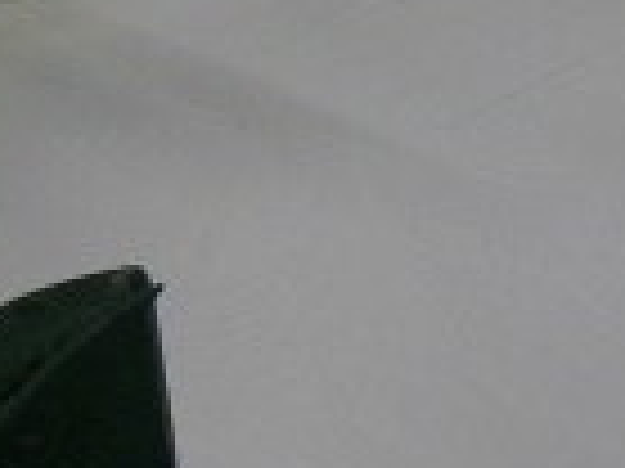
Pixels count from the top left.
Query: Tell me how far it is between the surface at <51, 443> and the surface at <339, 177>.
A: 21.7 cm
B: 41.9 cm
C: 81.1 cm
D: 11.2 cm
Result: A
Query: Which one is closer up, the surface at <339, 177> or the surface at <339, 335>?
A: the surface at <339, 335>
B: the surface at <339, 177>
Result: A
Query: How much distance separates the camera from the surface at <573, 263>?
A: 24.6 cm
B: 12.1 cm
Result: A
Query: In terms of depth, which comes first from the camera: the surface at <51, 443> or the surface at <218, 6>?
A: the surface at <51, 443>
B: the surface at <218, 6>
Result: A
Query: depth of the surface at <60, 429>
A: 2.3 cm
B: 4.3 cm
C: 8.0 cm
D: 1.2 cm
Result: C
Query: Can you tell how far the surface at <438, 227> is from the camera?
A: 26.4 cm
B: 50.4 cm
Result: A
